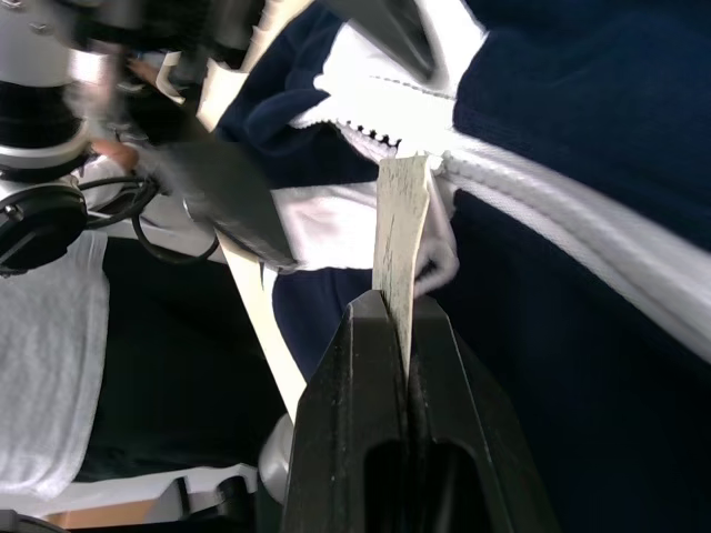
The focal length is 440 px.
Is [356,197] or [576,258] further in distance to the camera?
[356,197]

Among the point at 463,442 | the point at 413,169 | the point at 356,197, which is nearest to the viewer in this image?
the point at 463,442

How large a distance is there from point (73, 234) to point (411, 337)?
0.856 ft

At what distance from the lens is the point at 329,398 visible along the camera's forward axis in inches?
2.55

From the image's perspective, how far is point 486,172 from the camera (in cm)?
10.3

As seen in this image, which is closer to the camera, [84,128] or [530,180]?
[530,180]

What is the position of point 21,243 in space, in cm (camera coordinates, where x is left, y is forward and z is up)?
(18.3, 24.1, 1.2)

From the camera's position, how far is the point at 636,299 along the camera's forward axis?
85 mm

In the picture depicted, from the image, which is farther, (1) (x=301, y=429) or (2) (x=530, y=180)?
(2) (x=530, y=180)

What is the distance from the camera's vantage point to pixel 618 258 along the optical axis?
0.085 meters

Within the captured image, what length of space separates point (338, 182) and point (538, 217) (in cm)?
9.1

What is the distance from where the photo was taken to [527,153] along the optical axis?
97 millimetres

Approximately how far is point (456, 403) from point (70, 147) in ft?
0.811

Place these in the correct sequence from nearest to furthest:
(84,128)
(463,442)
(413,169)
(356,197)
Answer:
1. (463,442)
2. (413,169)
3. (356,197)
4. (84,128)

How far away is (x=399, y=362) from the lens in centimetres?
6.8

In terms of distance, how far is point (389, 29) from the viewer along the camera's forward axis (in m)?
0.119

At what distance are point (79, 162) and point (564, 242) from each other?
0.250 meters

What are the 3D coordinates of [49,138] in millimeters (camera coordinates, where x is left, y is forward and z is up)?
(150, 217, 64)

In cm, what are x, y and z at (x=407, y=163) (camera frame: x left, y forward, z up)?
(-1.1, 8.4, 2.0)

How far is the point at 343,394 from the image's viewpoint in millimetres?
64

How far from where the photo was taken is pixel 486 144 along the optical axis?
0.104 m
